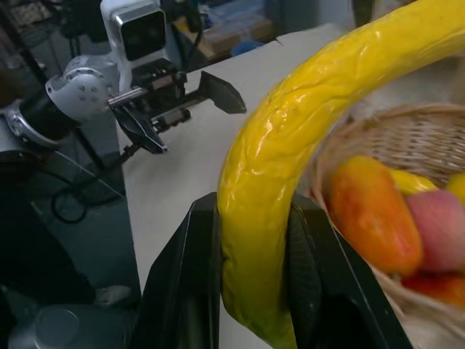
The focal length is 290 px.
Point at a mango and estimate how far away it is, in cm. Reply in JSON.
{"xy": [368, 210], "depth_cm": 21.5}
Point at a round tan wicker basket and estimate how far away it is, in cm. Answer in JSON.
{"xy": [418, 139], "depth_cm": 29.0}
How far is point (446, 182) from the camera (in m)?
0.29
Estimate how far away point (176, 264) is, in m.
0.06
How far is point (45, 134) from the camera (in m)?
0.33
